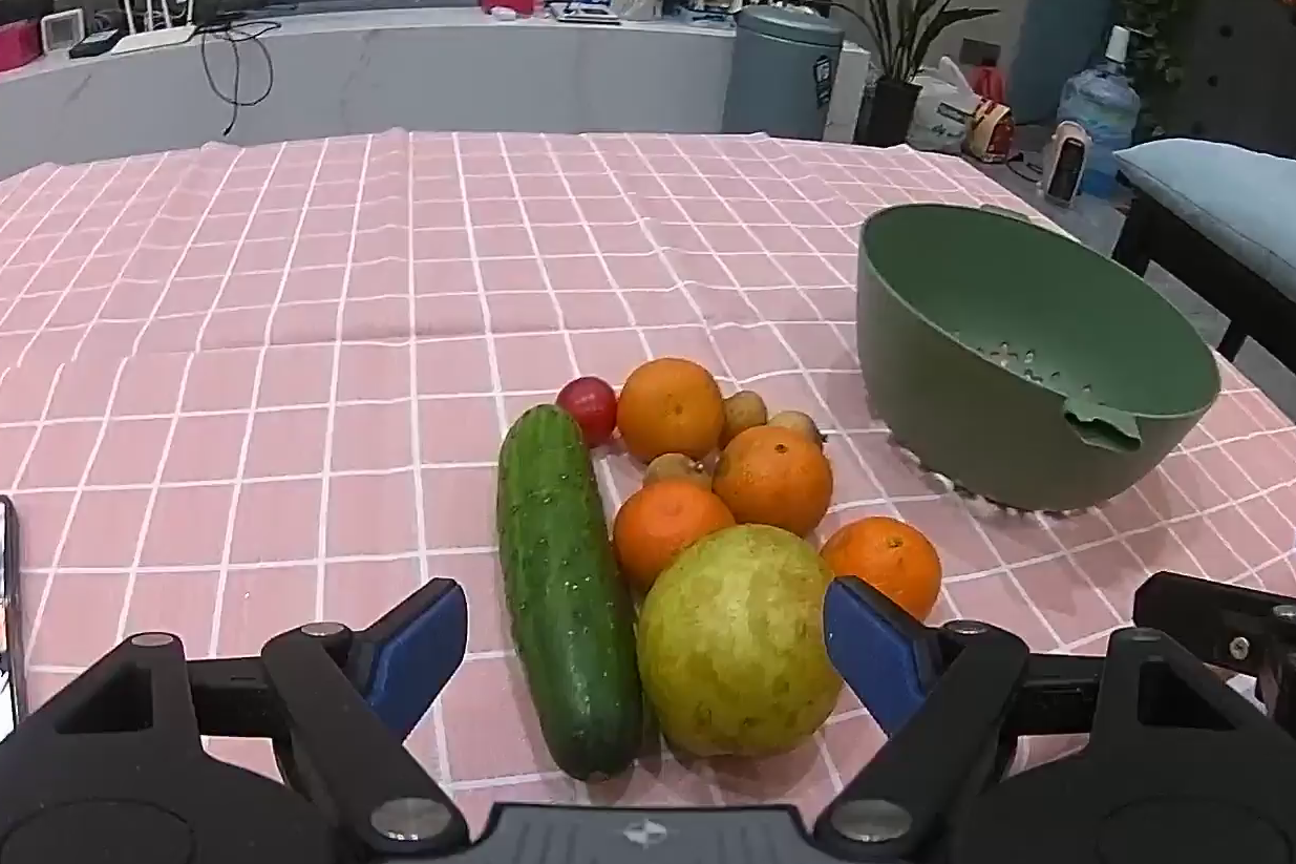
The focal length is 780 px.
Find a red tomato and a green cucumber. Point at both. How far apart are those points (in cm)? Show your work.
Red tomato: pixel (590, 398), depth ≈ 32.1 cm
Green cucumber: pixel (567, 596), depth ≈ 22.3 cm
Difference in the image plane ≈ 5.8 cm
Depth difference = 32.1 - 22.3 = 9.8 cm
Straight-line distance = √(difference in the image plane² + depth difference²) = √(5.8² + 9.8²) = 11.4 cm
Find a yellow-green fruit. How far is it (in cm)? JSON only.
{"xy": [736, 673], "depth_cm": 19.1}
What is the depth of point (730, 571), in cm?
20.6
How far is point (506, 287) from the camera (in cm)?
42.7
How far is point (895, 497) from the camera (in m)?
0.324
